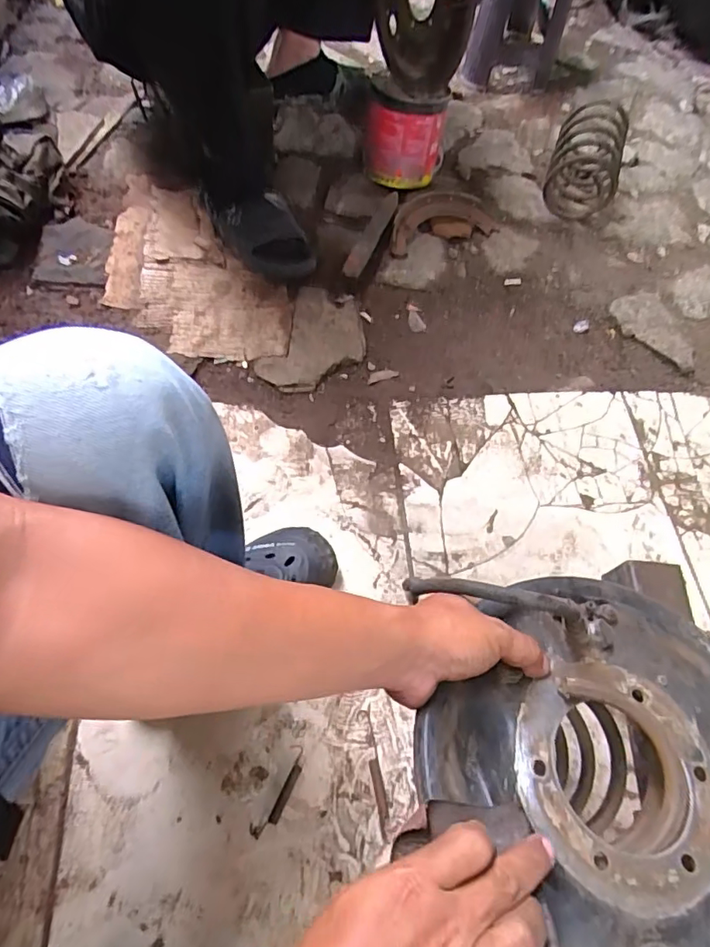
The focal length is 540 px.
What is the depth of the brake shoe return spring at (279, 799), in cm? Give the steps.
Opposite edges: (303, 750), (250, 835)
True span across the line of sight ≈ 11.0 cm
Apparent span = √((303 - 250)² + (835 - 750)²) = 100 px
Depth = focal length × true span / apparent span = 540 × 11.0 / 100 = 59.4 cm
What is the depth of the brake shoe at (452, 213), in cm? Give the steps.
Opposite edges: (390, 250), (496, 223)
True span across the line of sight ≈ 21.6 cm
Apparent span = √((496 - 390)² + (250 - 223)²) = 109 px
Depth = focal length × true span / apparent span = 540 × 21.6 / 109 = 107.0 cm
